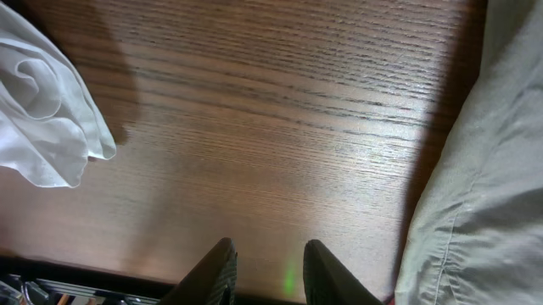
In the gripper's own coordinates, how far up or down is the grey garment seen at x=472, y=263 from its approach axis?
Down: 86 mm.
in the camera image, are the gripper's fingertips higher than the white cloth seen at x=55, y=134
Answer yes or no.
No.
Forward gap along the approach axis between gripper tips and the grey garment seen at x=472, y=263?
77 mm.
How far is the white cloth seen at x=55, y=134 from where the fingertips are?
140 mm.
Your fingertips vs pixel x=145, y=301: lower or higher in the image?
Higher.
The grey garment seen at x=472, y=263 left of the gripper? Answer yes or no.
No.
